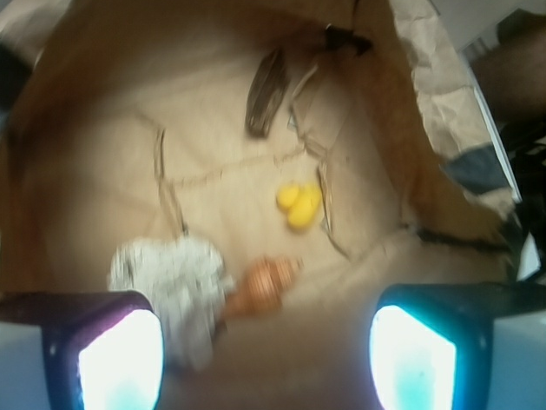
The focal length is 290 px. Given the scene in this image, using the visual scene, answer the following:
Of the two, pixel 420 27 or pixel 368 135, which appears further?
pixel 368 135

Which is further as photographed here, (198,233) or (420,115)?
(198,233)

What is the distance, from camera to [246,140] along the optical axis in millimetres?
213

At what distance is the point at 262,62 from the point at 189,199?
0.378 feet

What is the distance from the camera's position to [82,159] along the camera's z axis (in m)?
0.193

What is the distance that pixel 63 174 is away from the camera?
0.623ft

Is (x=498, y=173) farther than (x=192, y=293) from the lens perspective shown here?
No

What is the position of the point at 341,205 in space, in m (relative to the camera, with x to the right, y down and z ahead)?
(0.051, 0.000, 0.217)

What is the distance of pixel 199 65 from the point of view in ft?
0.684

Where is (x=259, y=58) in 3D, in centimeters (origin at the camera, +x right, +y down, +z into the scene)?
(-1.0, -11.1, 21.4)

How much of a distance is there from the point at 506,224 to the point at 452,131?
44 mm

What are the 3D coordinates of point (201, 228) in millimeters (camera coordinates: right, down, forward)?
(-50, 16, 200)

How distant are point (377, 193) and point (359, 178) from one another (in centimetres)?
1.7

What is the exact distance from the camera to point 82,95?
0.625 ft

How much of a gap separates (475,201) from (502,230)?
0.050ft

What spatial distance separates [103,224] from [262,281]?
0.384ft

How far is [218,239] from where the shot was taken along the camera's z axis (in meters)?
0.201

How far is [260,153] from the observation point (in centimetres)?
21.4

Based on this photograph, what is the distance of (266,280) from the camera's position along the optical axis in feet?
0.613

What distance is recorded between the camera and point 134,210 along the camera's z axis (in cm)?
19.5

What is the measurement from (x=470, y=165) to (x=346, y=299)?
12.3 cm
